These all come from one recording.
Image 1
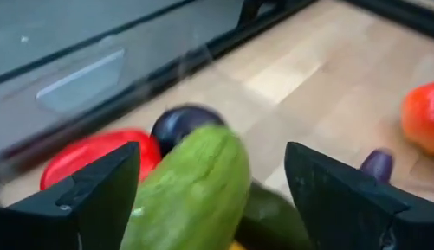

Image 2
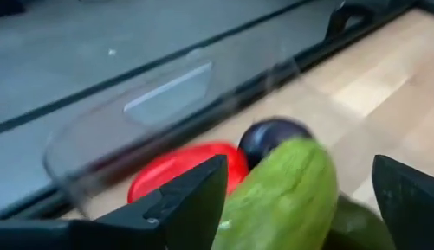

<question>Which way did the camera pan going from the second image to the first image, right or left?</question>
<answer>right</answer>
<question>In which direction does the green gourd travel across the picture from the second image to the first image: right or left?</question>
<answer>left</answer>
